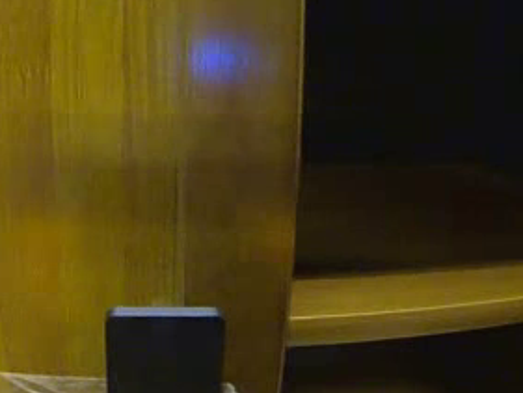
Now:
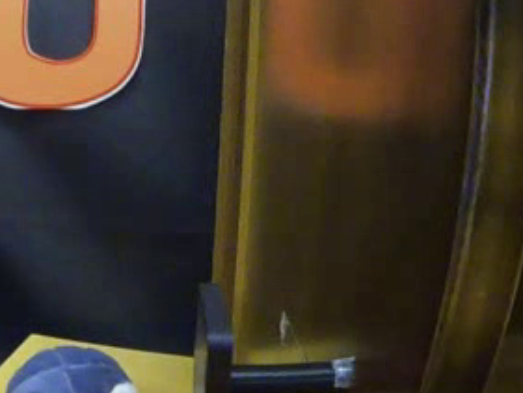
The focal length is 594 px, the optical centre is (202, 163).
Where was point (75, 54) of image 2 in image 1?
out of view
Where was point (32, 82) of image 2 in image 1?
out of view
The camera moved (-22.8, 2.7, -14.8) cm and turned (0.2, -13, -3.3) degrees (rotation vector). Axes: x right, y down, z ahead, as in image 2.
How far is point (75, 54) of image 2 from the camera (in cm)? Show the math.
Match in image 1: out of view, so can't triangulate
Estimated depth ≈ 80.0 cm
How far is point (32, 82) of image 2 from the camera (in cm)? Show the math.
Match in image 1: out of view, so can't triangulate
Estimated depth ≈ 80.1 cm
